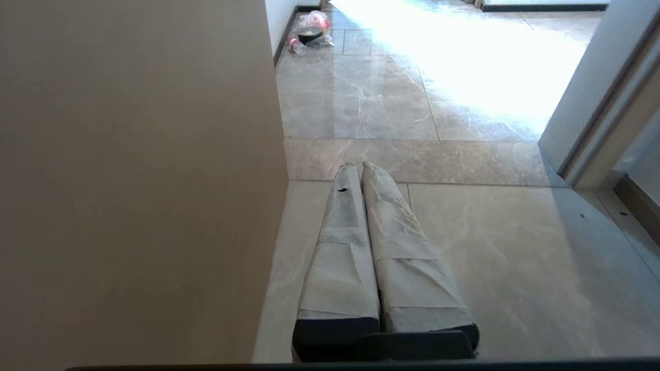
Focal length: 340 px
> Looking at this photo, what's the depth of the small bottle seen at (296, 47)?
Roughly 191.7 cm.
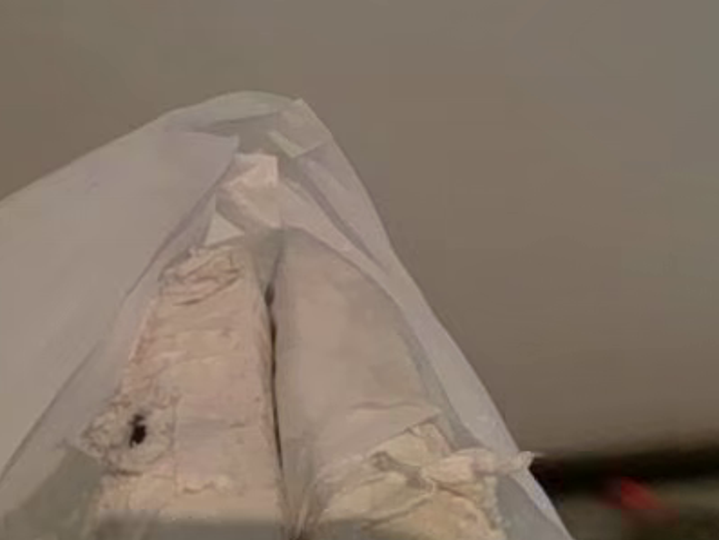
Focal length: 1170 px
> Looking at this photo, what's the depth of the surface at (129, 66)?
Roughly 62.8 cm.
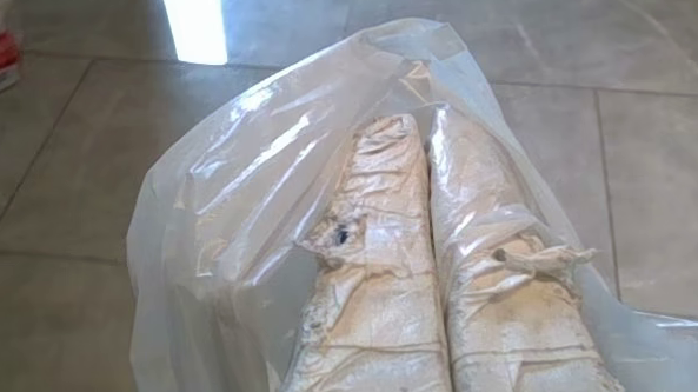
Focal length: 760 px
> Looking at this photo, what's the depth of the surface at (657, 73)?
Roughly 121.0 cm.
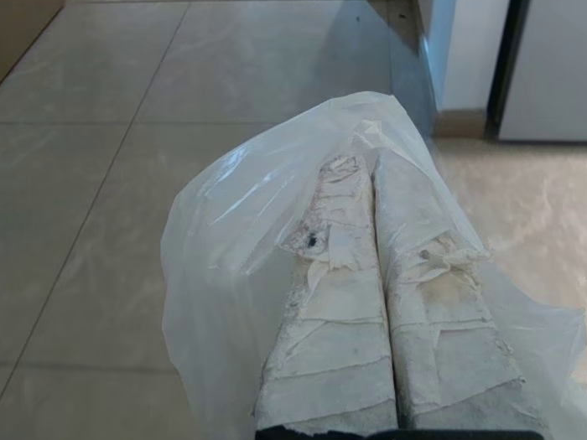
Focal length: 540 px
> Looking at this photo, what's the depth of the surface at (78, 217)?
Roughly 110.5 cm.
